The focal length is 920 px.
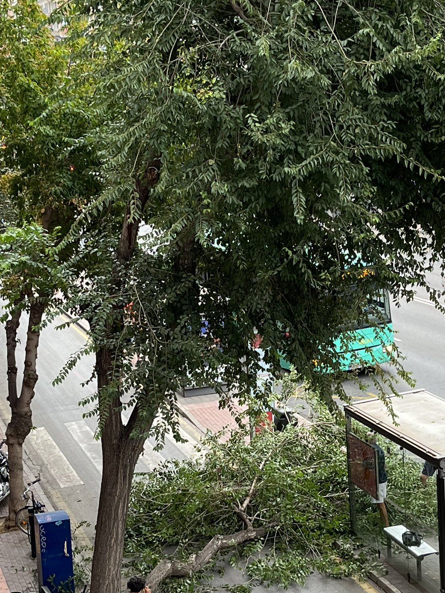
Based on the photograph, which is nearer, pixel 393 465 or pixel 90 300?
pixel 90 300

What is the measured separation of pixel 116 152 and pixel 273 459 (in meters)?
6.41

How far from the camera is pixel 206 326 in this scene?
9389 millimetres

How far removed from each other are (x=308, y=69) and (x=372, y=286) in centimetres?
264

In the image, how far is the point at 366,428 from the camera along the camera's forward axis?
14.0 meters

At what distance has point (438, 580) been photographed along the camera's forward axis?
11047mm

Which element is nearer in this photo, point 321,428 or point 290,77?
point 290,77

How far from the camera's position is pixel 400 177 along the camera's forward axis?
8575 mm

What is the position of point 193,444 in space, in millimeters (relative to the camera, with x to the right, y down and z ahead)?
(-545, 2763, 17147)

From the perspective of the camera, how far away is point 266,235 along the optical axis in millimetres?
8591

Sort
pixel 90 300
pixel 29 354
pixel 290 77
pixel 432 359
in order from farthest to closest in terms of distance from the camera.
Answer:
pixel 432 359 → pixel 29 354 → pixel 90 300 → pixel 290 77

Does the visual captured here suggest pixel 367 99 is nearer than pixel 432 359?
Yes

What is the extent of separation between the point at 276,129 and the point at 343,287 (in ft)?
7.38

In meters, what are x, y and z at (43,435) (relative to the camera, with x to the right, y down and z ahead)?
(-3.64, 2.82, 18.71)

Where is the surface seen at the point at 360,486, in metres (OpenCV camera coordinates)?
(1.83, 2.53, 12.23)

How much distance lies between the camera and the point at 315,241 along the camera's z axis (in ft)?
28.4

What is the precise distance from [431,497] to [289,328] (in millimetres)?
4001

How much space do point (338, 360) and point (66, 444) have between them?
9888mm

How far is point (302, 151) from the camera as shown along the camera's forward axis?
25.2 ft

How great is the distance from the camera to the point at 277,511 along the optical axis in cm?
1265

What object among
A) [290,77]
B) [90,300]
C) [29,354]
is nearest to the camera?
[290,77]

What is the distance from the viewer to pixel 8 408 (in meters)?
20.7

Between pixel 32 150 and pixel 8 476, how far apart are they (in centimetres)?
562
